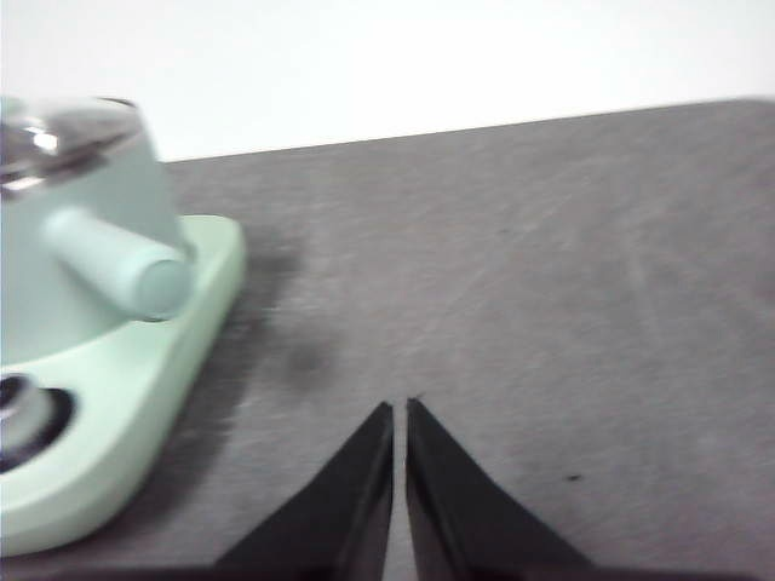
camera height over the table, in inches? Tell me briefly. The camera is at 8.3in.
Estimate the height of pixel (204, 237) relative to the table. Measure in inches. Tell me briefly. Its height is 2.2in.
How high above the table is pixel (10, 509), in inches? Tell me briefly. Its height is 2.0in.
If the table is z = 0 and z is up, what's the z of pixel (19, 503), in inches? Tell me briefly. Its height is 2.0in.
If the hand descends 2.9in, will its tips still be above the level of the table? yep
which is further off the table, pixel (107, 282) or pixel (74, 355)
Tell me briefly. It's pixel (107, 282).
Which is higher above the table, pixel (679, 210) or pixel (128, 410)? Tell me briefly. Pixel (128, 410) is higher.
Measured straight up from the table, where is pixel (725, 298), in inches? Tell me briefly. Its height is 0.0in.
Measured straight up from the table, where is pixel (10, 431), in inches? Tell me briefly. Its height is 2.5in.
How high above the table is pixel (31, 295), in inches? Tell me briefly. Its height is 3.5in.
